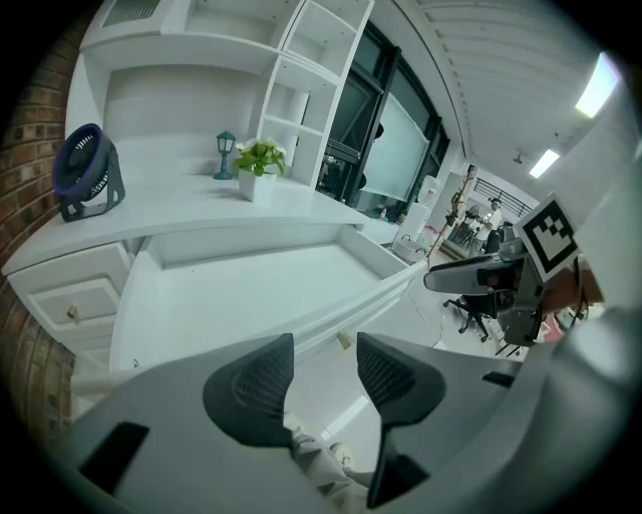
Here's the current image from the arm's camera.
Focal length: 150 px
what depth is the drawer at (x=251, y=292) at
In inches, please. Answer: 11.0 in
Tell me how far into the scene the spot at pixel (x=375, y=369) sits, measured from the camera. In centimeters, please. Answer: 7.3 cm
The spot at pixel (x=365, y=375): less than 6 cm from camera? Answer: No
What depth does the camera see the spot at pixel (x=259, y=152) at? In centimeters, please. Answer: 26.4 cm
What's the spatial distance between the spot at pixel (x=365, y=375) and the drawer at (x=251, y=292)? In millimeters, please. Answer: 259 mm
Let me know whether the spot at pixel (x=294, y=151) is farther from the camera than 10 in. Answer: Yes
